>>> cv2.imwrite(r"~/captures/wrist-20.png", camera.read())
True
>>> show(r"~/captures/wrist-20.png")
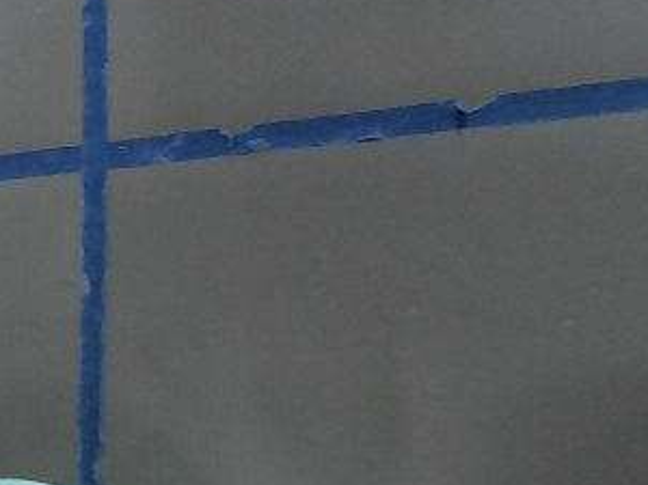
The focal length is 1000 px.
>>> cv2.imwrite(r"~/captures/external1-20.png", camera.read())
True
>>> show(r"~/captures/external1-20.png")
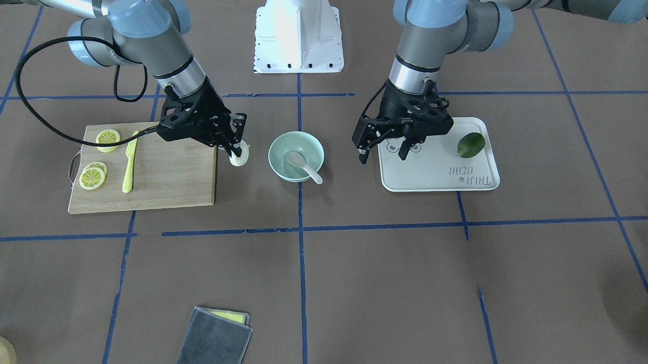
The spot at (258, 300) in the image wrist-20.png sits 32.1 cm from the camera.
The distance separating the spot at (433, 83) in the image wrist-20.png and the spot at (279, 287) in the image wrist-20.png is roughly 8.1 cm.
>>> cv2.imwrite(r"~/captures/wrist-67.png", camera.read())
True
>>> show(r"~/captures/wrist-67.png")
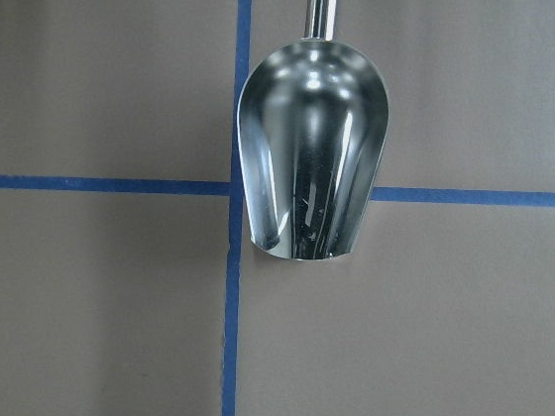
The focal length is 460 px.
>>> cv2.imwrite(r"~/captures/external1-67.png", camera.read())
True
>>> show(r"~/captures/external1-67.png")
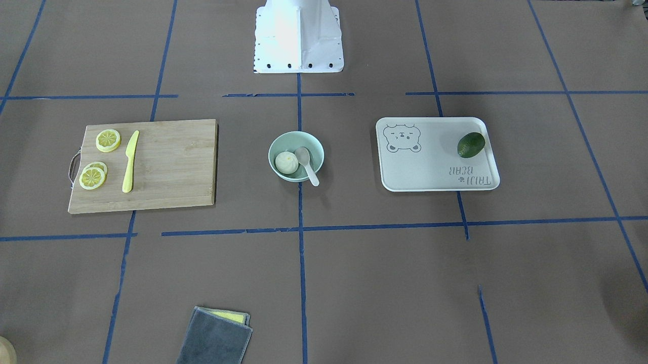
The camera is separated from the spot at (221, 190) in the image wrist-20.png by 33.0 cm.
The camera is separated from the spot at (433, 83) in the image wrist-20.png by 31.4 cm.
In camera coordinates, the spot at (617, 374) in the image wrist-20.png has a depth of 28.7 cm.
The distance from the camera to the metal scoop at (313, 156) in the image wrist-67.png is 30.6 cm.
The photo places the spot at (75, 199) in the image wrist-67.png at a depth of 33.9 cm.
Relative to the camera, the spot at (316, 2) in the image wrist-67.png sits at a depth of 28.5 cm.
